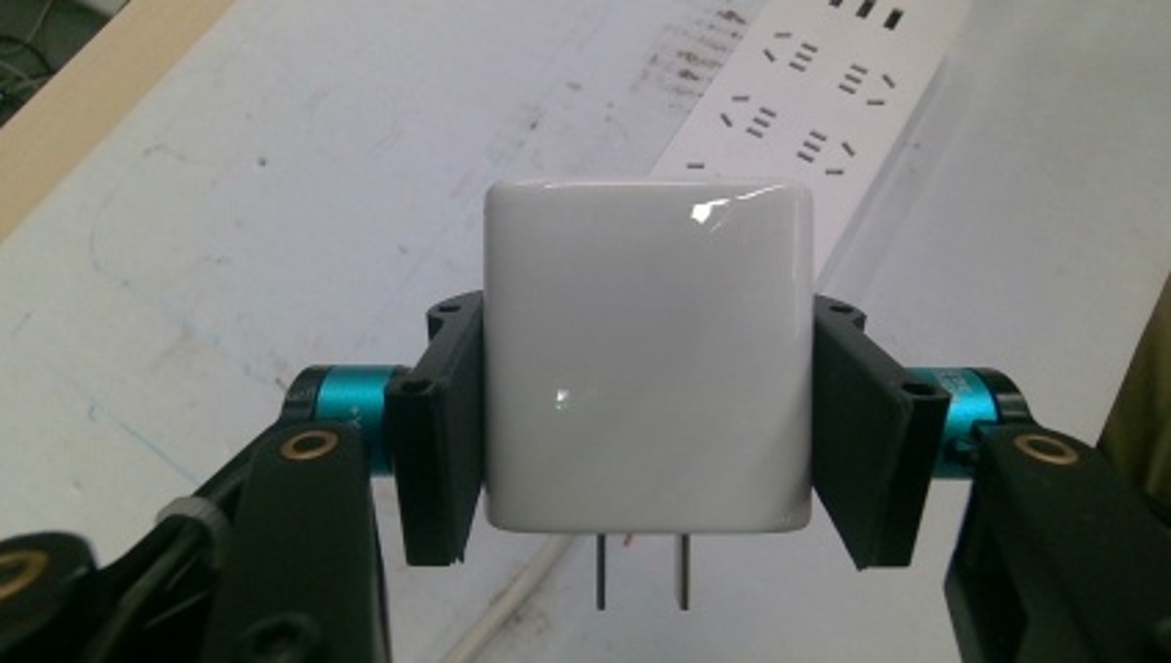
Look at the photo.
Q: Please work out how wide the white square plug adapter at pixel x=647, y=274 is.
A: Approximately 1.9 in.
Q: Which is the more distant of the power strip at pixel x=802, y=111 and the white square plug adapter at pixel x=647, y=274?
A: The power strip.
